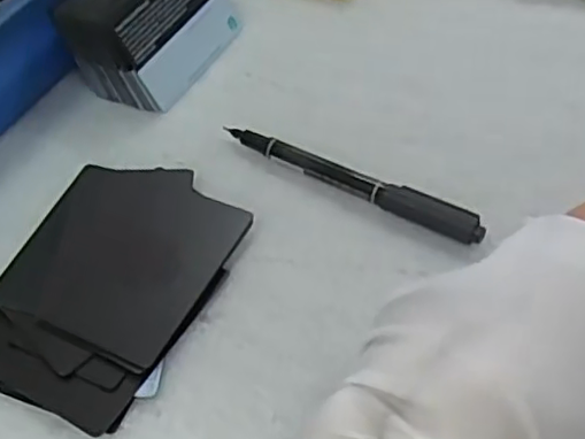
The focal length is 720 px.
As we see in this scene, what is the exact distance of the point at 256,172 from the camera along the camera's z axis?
1.118 ft

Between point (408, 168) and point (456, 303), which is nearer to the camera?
point (456, 303)

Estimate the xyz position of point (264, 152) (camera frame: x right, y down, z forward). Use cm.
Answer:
(-1.3, -3.2, 34.6)

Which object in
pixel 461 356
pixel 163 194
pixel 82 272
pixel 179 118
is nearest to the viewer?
pixel 461 356

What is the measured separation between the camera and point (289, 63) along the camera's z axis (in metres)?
0.399

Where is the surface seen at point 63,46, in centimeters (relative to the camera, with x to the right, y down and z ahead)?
(-12.0, -9.0, 37.0)

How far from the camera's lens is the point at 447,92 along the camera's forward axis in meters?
0.374

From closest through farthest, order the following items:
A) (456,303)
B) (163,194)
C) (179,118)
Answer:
(456,303) → (163,194) → (179,118)

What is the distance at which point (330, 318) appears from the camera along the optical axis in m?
0.288

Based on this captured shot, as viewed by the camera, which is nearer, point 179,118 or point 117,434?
point 117,434

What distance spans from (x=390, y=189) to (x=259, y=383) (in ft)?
0.351

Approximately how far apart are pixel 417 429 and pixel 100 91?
0.868ft

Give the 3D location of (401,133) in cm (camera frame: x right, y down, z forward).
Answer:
(5.4, -4.2, 35.5)

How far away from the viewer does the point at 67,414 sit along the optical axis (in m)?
0.260

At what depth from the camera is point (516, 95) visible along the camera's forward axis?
0.372 metres

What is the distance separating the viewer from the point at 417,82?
37.8 centimetres

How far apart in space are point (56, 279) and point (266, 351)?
9.3 cm

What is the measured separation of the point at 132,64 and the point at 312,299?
154mm

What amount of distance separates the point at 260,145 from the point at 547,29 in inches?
7.03

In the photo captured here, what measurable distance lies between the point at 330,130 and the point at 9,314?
175mm

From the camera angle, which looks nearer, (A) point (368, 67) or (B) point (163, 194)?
(B) point (163, 194)

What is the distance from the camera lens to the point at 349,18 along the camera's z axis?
16.36 inches

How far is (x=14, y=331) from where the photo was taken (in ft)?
0.922
